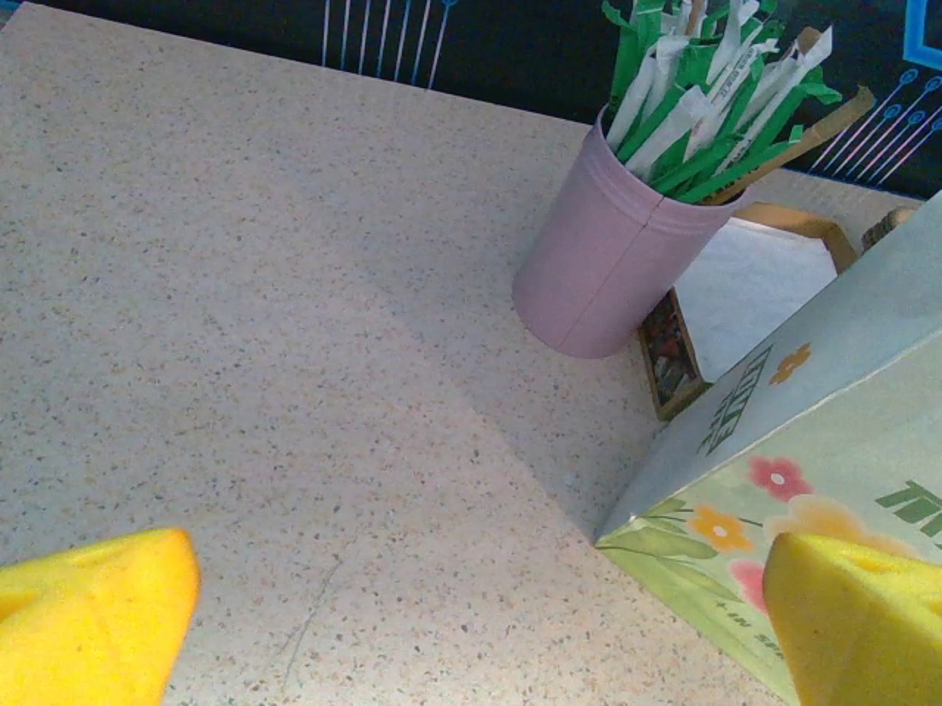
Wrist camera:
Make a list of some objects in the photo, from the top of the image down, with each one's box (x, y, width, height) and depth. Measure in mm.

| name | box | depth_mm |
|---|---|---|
| pink metal cup | [512, 121, 234, 238] | 354 |
| floral tissue box | [596, 196, 346, 507] | 204 |
| white paper napkin | [676, 219, 160, 163] | 501 |

